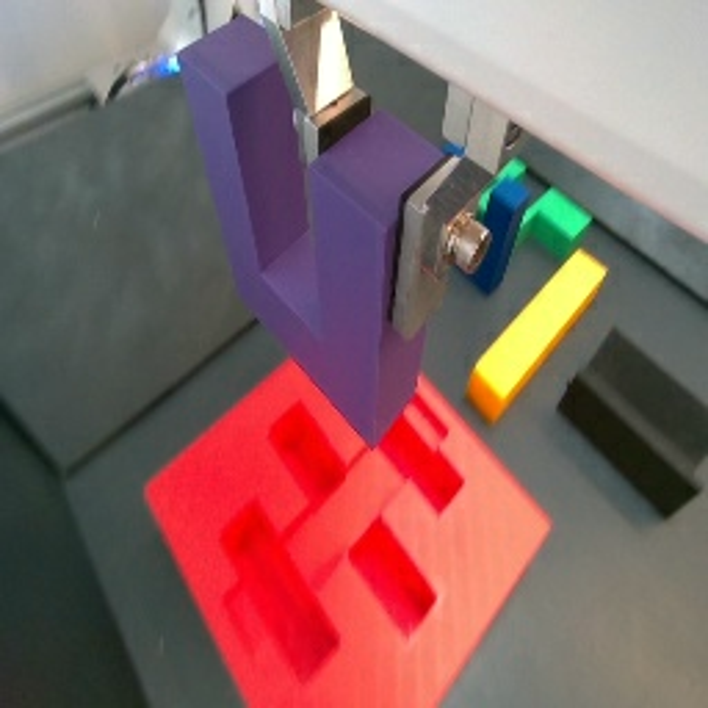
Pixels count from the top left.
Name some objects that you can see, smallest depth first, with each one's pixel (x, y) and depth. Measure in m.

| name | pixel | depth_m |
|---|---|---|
| red puzzle board | [324, 568] | 0.328 |
| yellow rectangular block | [513, 360] | 0.427 |
| black block | [648, 424] | 0.433 |
| blue block | [507, 206] | 0.442 |
| green block | [554, 219] | 0.536 |

